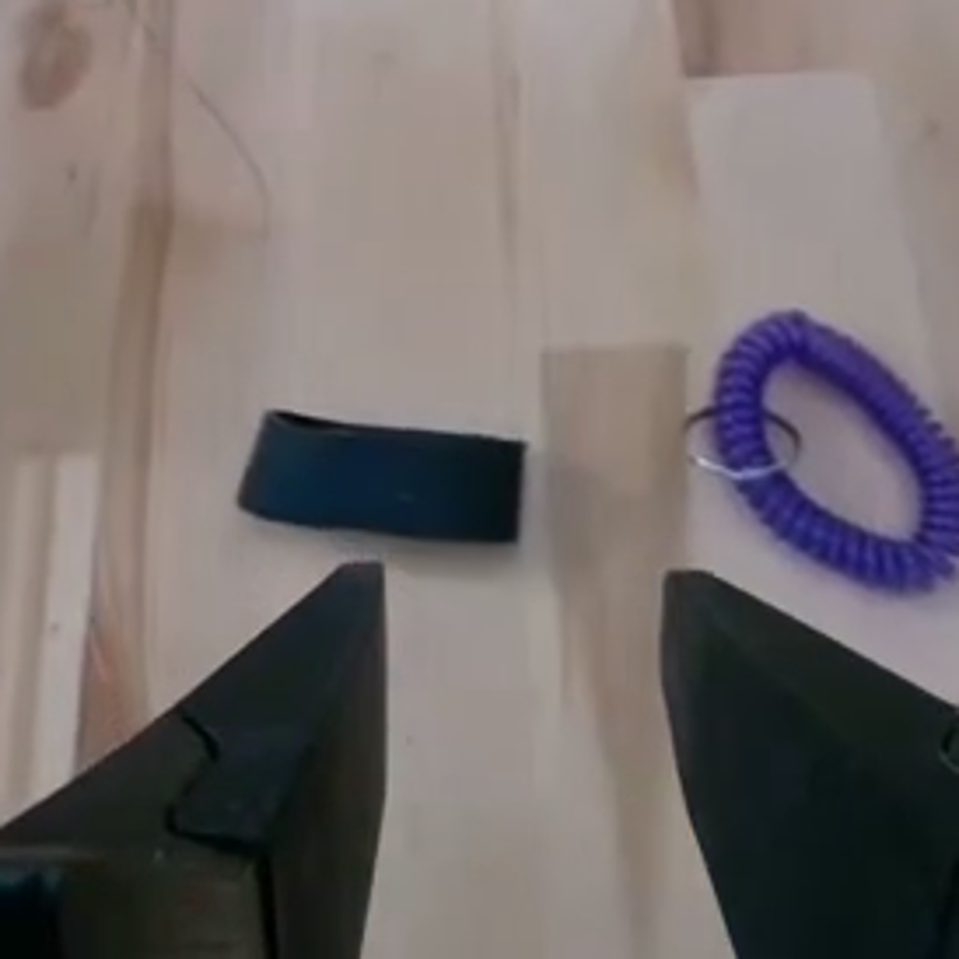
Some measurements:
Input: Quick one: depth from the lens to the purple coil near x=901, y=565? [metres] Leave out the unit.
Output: 0.212
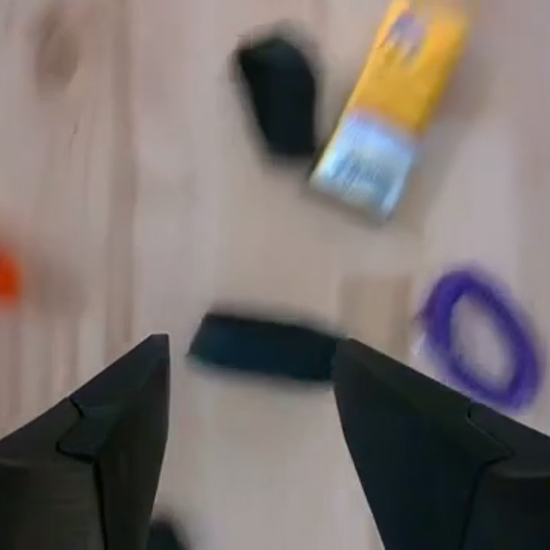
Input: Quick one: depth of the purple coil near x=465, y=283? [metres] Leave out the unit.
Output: 0.200
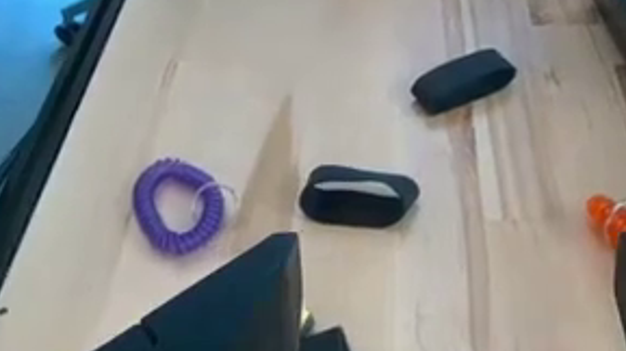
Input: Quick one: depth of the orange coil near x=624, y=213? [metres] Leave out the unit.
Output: 0.336
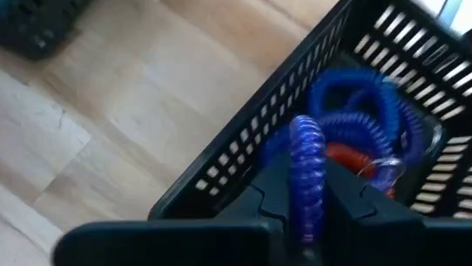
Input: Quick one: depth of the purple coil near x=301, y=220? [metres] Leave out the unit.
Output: 0.073
